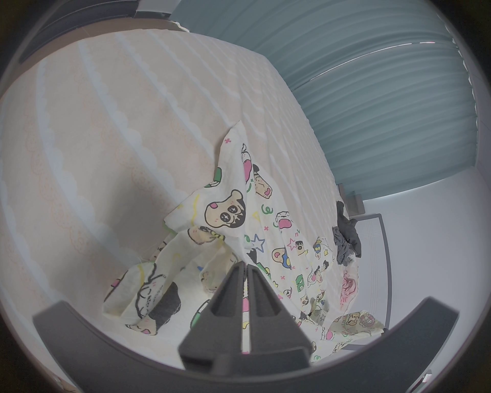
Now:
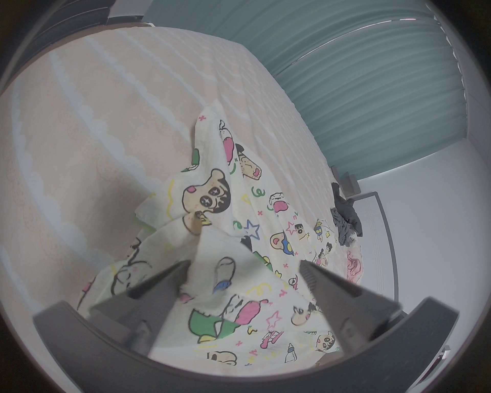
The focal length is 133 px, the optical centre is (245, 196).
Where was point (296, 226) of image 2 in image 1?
[297, 243]
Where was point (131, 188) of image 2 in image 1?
[162, 198]
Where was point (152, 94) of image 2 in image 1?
[182, 108]
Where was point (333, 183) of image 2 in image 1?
[338, 202]
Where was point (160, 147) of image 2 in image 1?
[188, 163]
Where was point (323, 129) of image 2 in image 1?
[334, 147]
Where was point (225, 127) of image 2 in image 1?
[246, 150]
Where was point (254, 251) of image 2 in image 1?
[258, 262]
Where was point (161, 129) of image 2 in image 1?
[189, 145]
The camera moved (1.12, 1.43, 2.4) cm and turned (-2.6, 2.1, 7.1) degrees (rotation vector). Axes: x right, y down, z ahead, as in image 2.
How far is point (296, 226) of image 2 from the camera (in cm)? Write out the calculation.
Match in image 1: (297, 243)
Lens distortion: small
With the camera's turn undone = (297, 243) rotated by (2.6, -2.1, -7.1) degrees = (296, 229)
Shift in y = 229 - 226 = 3 px, too small to triangulate
Depth by eye ≈ 26.0 cm
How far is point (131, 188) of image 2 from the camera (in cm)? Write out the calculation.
Match in image 1: (162, 198)
Lens distortion: too large to triangulate
Depth by eye ≈ 9.2 cm
